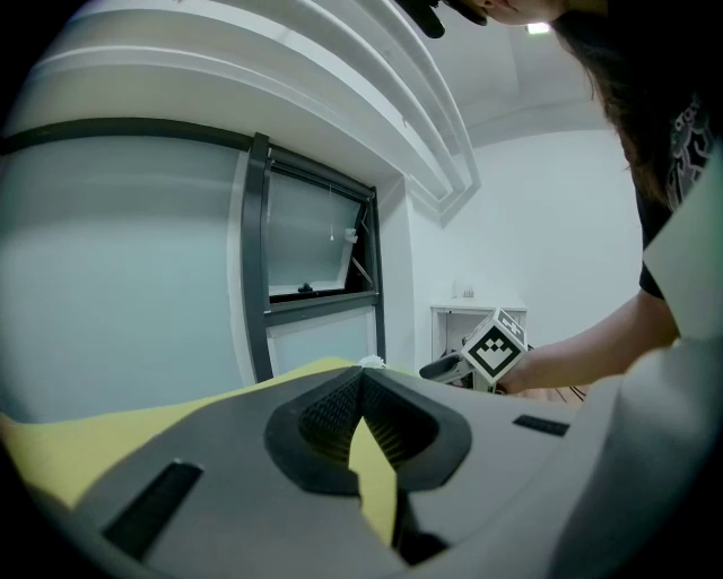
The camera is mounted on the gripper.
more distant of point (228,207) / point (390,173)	point (390,173)
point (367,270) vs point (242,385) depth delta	673 millimetres
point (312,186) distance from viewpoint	1006 millimetres
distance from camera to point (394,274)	1212 millimetres
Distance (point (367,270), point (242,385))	1100 millimetres
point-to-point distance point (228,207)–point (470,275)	2107 millimetres
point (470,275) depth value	1683 millimetres
